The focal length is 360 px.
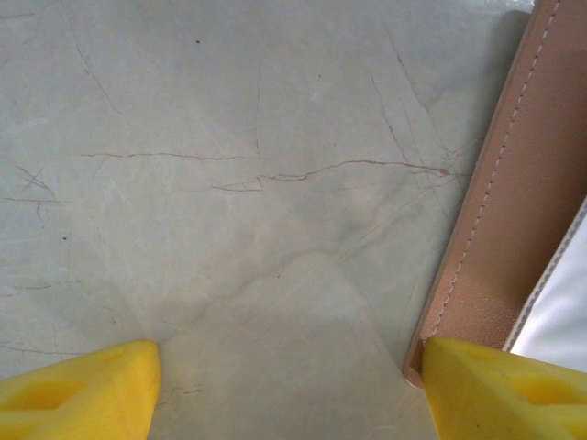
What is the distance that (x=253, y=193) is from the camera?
3.55 inches

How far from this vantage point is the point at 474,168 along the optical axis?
91 mm

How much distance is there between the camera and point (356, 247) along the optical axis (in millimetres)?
92

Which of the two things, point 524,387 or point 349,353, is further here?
point 349,353

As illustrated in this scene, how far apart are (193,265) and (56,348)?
0.043 meters

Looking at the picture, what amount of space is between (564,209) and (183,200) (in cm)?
9.6

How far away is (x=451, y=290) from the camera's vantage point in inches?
3.63

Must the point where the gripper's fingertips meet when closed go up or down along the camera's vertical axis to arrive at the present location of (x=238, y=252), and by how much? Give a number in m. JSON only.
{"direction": "up", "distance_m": 0.027}

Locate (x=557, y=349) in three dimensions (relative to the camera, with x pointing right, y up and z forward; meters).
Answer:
(0.071, -0.034, 0.095)

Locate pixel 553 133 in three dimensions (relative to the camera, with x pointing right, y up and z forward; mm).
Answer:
(66, 22, 88)

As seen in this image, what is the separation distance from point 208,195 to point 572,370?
86mm

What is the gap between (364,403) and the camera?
0.318ft

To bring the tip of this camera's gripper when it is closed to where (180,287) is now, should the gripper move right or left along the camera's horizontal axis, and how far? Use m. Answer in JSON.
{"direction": "left", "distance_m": 0.029}

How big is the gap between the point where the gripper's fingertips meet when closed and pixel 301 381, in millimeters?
9

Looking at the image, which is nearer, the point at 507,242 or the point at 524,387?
the point at 524,387

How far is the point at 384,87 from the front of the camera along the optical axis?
0.290 ft

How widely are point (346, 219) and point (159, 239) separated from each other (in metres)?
0.048

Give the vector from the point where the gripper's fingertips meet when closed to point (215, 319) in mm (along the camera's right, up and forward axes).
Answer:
(-20, 10, 1)

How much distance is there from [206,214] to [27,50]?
57mm

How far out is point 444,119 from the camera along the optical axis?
8.9cm

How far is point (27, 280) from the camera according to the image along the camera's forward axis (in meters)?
0.091

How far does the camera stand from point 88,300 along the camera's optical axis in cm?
9.2

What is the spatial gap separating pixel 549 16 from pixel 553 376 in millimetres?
81

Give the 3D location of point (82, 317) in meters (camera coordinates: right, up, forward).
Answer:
(-0.053, -0.025, 0.092)
